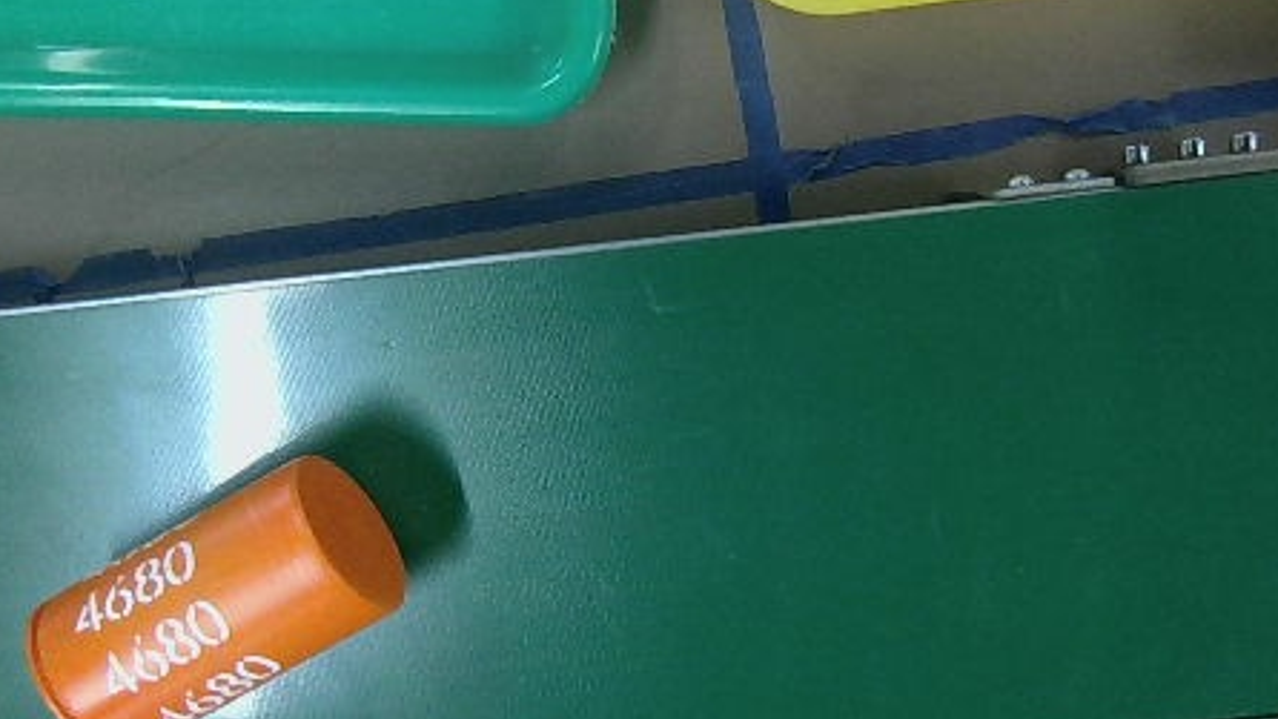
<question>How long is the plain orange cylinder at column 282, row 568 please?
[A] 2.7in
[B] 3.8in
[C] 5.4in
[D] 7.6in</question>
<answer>B</answer>
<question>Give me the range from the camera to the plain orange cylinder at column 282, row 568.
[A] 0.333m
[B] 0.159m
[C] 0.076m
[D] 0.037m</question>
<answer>A</answer>
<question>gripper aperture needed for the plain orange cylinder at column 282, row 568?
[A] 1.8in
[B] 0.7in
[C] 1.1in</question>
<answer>A</answer>
